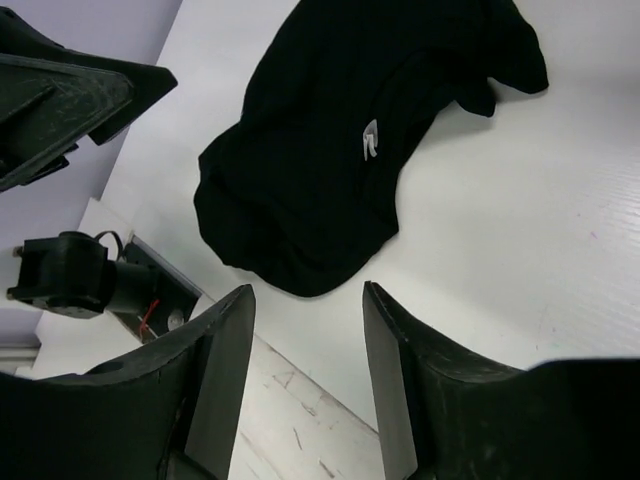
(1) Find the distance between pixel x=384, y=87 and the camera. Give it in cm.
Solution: 31.6 cm.
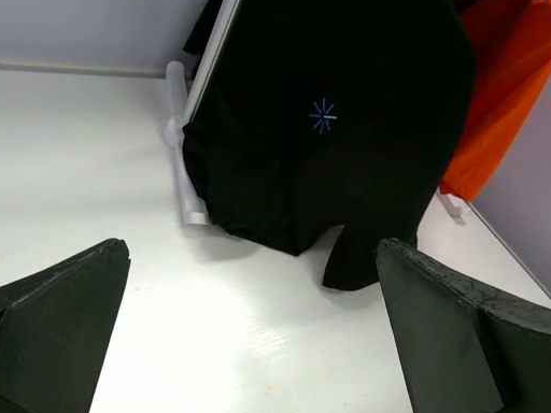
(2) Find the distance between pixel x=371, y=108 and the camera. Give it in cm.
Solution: 45.6 cm.
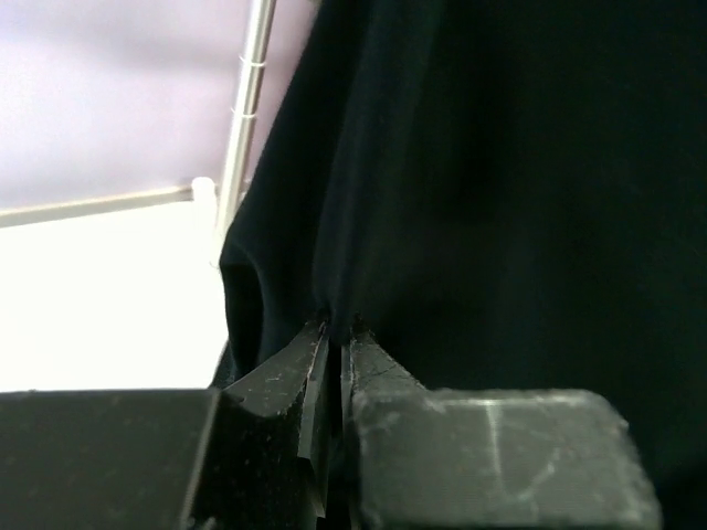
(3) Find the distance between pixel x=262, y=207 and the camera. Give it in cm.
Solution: 14.3 cm.
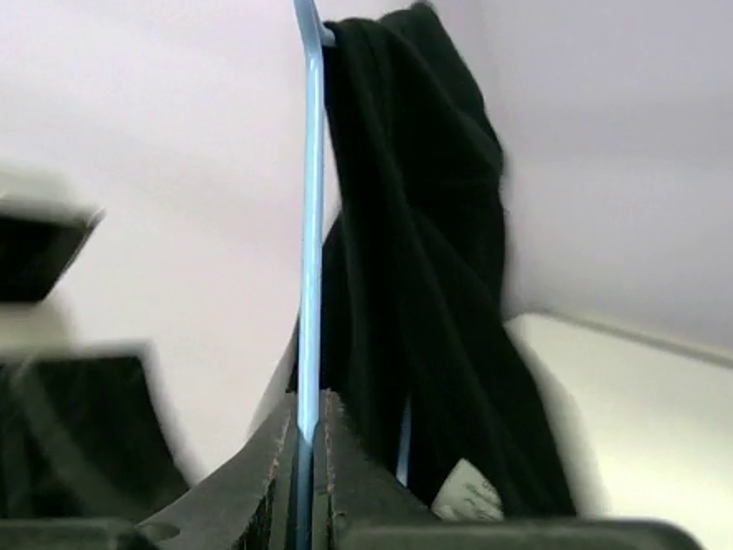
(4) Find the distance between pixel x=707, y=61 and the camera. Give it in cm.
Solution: 64.2 cm.
